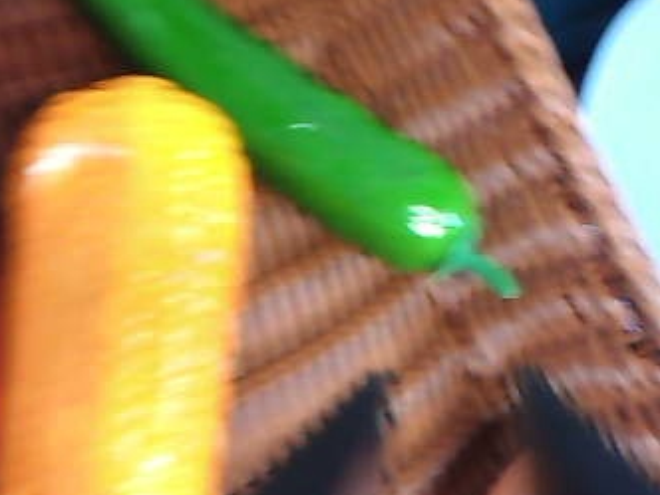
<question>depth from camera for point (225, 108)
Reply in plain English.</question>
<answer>The distance between the lens and point (225, 108) is 22.9 centimetres.</answer>
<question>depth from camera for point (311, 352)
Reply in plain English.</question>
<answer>The distance between the lens and point (311, 352) is 24.9 centimetres.</answer>
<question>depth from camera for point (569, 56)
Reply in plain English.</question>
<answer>The distance between the lens and point (569, 56) is 31.2 centimetres.</answer>
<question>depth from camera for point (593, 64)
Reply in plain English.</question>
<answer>The distance between the lens and point (593, 64) is 31.2 centimetres.</answer>
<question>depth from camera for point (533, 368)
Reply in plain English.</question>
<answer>The distance between the lens and point (533, 368) is 25.6 centimetres.</answer>
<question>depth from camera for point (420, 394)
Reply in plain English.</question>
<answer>The distance between the lens and point (420, 394) is 25.9 centimetres.</answer>
